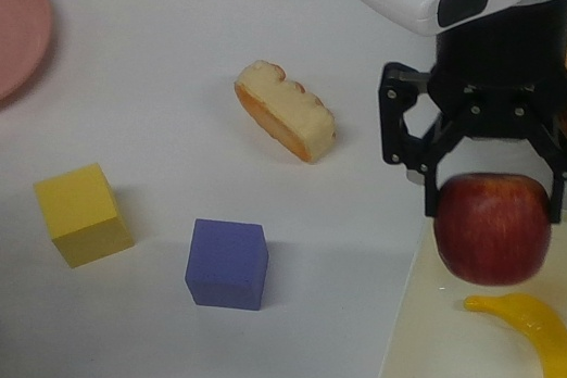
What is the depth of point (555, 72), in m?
0.533
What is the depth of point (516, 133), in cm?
57.8
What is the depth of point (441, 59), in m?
0.542
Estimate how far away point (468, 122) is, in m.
0.567
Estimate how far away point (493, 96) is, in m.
0.562
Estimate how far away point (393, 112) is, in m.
0.576
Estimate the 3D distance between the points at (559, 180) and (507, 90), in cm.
7.4
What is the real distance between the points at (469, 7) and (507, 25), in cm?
4.1
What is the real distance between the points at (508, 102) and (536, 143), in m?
0.031
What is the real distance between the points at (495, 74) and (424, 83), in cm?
6.0
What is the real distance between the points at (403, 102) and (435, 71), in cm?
2.8
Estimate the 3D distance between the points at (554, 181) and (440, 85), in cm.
10.3
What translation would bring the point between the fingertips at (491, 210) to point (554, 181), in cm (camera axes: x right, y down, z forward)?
3.7, -1.6, -2.6
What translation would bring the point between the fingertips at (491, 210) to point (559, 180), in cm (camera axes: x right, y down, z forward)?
3.9, -1.6, -3.6
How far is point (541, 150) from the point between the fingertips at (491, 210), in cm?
7.1
